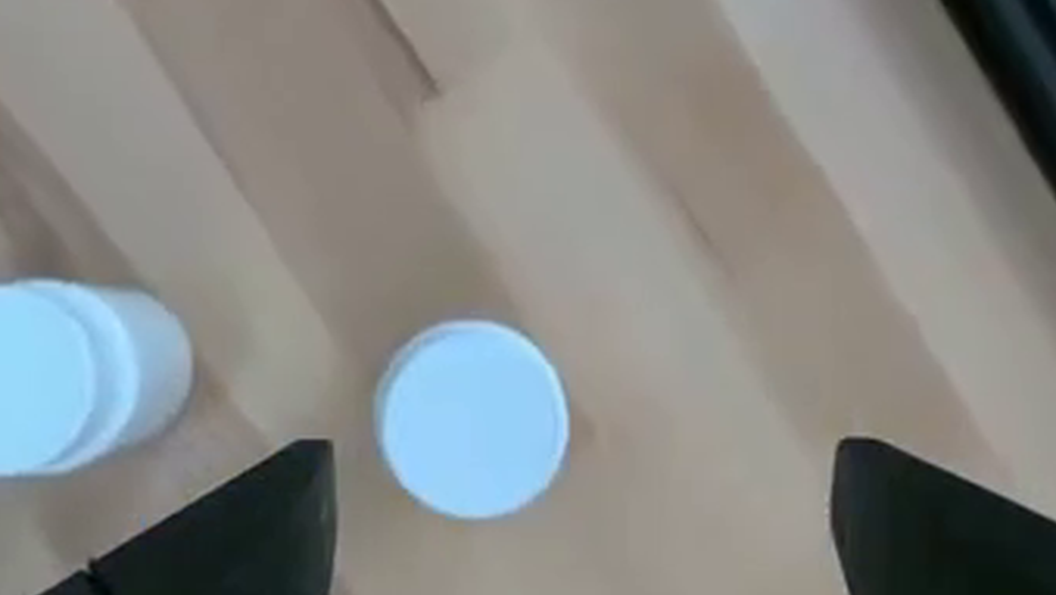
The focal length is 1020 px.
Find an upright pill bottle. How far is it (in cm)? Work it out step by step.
Location: (471, 418)
Endpoints: (471, 322), (471, 518)
Size in pixels = 518 - 322 = 196 px
Actual size: about 3.7 cm
Distance from the camera = focal length * actual size / size in pixels = 1020 * 3.7 / 196 = 19.3 cm
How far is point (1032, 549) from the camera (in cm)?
7.8
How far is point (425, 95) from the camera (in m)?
0.263
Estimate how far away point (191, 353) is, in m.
0.256
